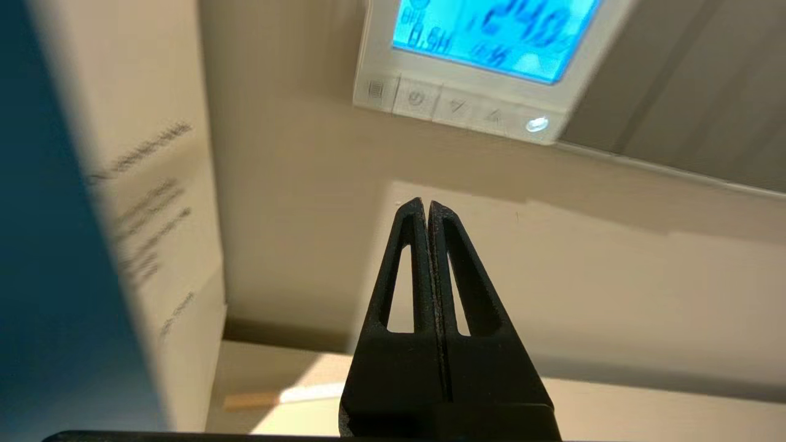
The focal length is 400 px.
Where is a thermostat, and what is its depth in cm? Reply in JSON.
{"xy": [479, 65], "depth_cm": 14.9}
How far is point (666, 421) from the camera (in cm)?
28.7
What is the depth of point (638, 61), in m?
0.151
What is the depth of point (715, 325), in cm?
29.8
